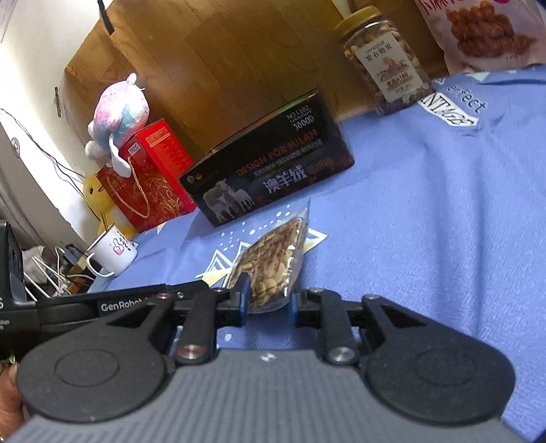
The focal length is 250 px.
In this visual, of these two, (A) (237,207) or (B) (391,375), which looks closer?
(B) (391,375)

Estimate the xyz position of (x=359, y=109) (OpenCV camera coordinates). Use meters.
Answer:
(0.165, -0.199, 0.404)

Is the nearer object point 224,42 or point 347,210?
point 347,210

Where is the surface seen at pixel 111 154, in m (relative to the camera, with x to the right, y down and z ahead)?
(-0.311, -0.132, 0.426)

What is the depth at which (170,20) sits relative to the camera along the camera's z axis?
35.8 centimetres

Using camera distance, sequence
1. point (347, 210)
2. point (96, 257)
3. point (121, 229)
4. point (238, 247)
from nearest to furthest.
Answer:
point (347, 210)
point (238, 247)
point (96, 257)
point (121, 229)

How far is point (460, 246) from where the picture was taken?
0.10 m

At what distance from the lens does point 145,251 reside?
0.46m

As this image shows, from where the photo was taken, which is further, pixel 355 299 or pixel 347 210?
pixel 347 210

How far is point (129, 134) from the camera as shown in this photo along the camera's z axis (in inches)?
17.06

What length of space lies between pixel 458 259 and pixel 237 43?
46.5 cm

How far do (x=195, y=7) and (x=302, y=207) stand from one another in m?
0.43

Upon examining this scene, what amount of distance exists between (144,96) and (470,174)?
566mm

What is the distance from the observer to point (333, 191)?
0.740 ft

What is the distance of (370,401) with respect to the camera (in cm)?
3.8

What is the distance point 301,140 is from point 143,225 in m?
0.46

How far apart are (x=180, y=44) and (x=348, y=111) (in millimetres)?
354

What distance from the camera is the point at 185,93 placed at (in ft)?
1.53

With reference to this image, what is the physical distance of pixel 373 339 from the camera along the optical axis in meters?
0.07

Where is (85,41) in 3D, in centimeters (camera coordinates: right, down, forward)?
(-46.7, -46.2, 39.8)

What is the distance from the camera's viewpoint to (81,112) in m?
0.54

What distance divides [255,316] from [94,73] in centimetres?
68.5

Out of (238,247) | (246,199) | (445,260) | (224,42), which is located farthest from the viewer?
(224,42)
